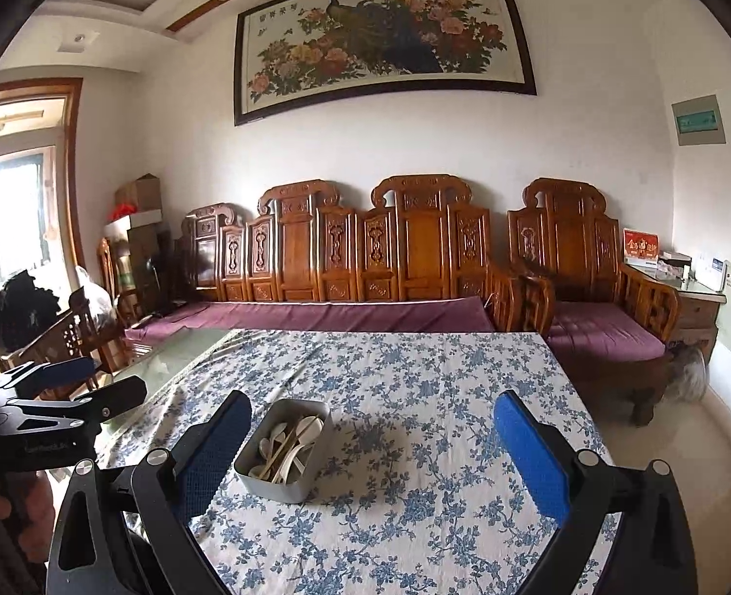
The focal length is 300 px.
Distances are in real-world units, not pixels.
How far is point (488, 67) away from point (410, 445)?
1.778 m

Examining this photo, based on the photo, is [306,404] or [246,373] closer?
[306,404]

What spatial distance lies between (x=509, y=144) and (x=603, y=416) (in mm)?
1395

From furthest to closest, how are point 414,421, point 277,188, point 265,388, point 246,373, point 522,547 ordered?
point 277,188 → point 246,373 → point 265,388 → point 414,421 → point 522,547

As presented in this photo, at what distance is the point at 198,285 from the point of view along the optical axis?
1889 millimetres

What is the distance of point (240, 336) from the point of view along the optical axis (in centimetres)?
100.2

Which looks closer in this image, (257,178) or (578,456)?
(578,456)

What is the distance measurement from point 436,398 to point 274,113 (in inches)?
69.93

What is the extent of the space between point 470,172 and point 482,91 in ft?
1.635

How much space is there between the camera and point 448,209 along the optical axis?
1457mm

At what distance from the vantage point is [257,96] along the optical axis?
151.0 cm

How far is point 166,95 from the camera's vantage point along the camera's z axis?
1623 mm

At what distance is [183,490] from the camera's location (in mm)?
61

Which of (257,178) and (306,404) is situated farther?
(257,178)

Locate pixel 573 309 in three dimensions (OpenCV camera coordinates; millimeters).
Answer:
(980, 48, 1177)

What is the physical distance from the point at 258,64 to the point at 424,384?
2066mm

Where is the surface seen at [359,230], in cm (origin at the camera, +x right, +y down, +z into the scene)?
(-3.3, -35.7, 158.8)

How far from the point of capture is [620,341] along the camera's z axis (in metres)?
0.842

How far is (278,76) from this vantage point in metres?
1.443

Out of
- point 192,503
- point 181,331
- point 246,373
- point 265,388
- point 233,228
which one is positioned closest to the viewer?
point 192,503

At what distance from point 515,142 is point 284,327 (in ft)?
4.978

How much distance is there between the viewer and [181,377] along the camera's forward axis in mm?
751

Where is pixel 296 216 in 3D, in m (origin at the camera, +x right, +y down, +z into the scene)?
(-0.394, -0.469, 1.659)
